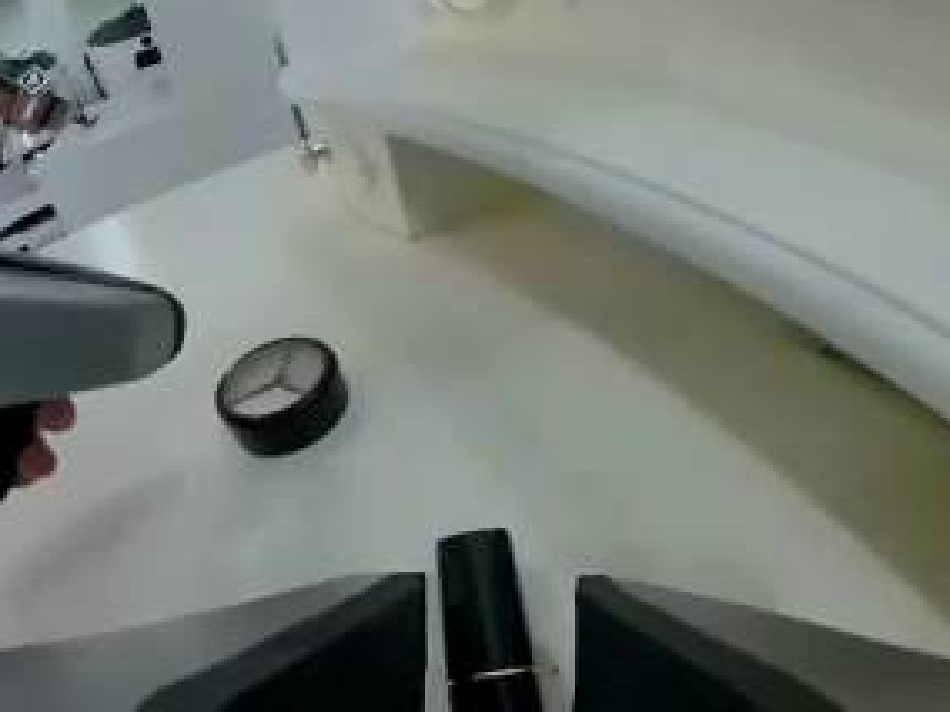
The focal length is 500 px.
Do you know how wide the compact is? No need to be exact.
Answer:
5 centimeters
